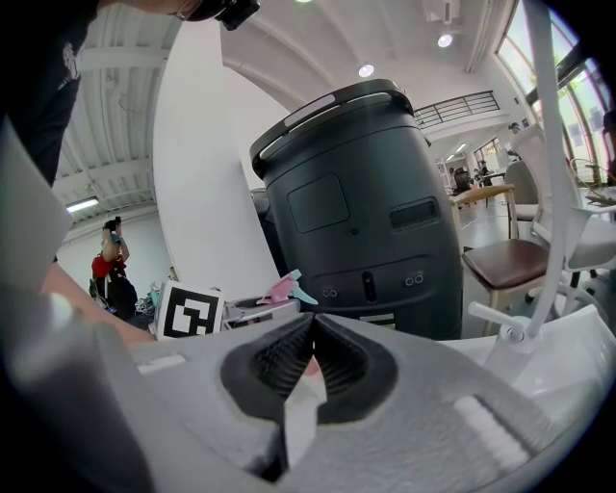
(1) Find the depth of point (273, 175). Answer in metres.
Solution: 0.417 m
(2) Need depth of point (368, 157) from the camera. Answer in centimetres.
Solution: 30.3 cm
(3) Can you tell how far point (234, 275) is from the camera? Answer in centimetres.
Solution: 33.0 cm
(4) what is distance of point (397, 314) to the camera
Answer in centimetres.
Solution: 34.9 cm
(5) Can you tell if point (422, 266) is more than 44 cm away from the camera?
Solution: nope
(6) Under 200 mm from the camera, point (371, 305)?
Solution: nope
